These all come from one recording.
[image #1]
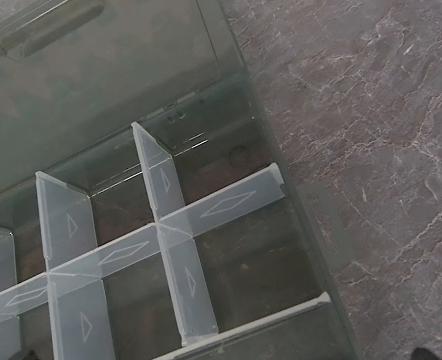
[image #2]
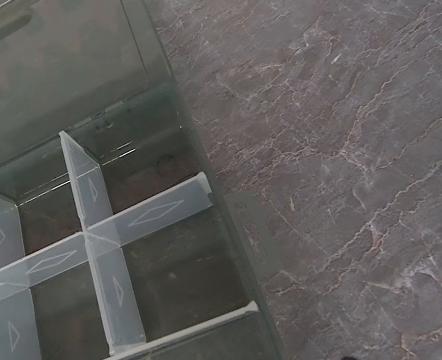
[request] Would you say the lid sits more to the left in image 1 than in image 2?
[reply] no
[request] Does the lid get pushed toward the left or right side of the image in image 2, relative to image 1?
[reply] left
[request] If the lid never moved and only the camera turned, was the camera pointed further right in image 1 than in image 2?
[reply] no
